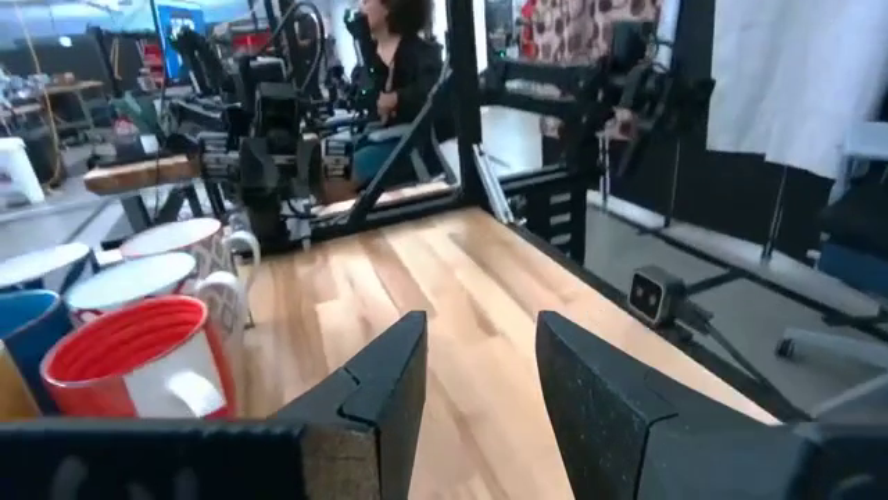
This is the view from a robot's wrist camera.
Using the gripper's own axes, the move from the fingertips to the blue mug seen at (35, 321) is 283 millimeters left, 87 millimeters down and 164 millimeters forward.
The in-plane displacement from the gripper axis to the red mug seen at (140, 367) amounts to 170 millimeters left and 80 millimeters down.
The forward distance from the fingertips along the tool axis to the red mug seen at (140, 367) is 101 millimeters.
